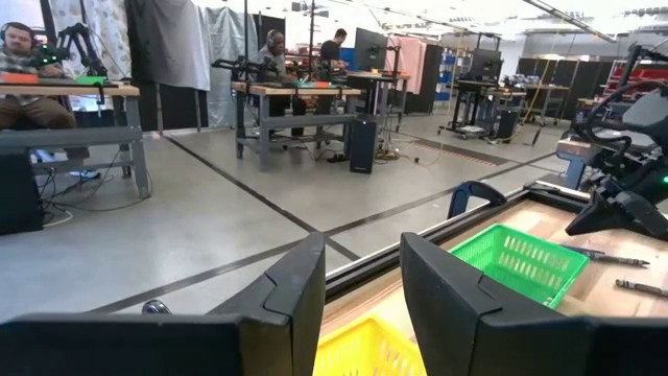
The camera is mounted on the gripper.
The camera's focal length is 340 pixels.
**Question:** Tool tip moves 50 centimetres along its heading. Still short of the green bin @ [529, 264] afterwards?
**Answer:** No.

**Question:** How far forward of the tool tip is the yellow bin @ [365, 349], along the tool axis? A rough figure will do. Spell it out.
**Answer:** Eleven centimetres.

**Question:** What translation, sideways and vertical only, points the jaws at the green bin @ [529, 264]? A rough figure will do. Spell it out.
**Answer:** Right twenty-four centimetres, down eighteen centimetres.

